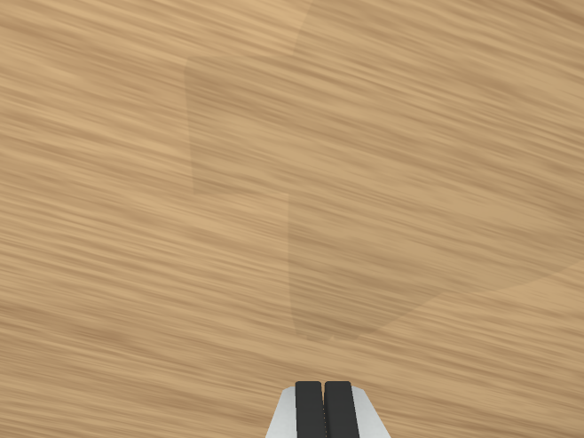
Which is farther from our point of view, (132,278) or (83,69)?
(132,278)

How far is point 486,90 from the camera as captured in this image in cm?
10.1

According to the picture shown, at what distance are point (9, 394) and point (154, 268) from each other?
59 mm

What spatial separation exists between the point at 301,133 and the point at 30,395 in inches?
4.00

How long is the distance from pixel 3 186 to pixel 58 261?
0.067ft

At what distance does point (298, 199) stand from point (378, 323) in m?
0.040

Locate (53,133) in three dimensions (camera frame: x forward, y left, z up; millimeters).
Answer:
(102, 48, 17)

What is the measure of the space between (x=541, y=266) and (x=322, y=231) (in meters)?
0.053

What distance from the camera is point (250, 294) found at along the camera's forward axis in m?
0.122

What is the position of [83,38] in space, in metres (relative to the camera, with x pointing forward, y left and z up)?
(0.094, 0.039, 0.034)

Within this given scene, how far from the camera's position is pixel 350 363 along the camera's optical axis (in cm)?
13.3

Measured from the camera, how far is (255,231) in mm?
114

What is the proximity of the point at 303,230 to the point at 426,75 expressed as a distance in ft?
0.135

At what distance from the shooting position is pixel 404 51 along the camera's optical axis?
0.098m

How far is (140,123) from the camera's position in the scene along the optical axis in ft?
0.334

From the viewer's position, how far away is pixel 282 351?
130mm

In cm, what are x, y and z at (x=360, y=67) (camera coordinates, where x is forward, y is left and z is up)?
(9.9, -1.3, 2.9)

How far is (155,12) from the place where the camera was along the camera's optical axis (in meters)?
0.093

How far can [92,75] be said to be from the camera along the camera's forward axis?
0.097 metres
